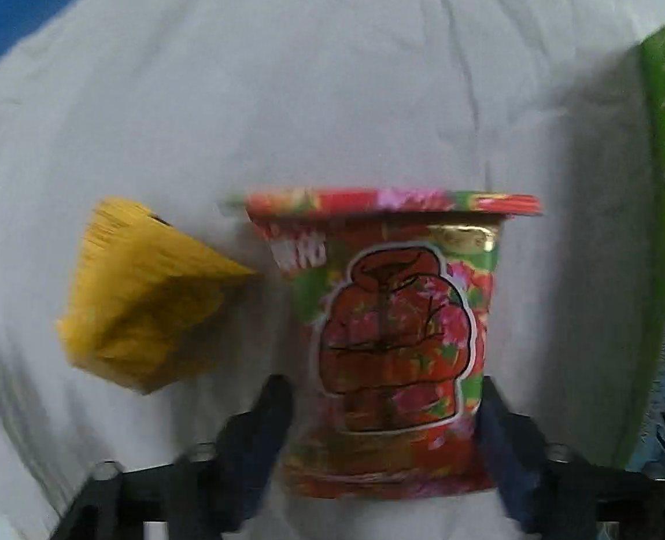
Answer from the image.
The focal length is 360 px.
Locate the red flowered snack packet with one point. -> (394, 338)
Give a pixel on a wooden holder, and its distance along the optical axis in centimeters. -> I'd need a view that shows the wooden holder, and this one doesn't.
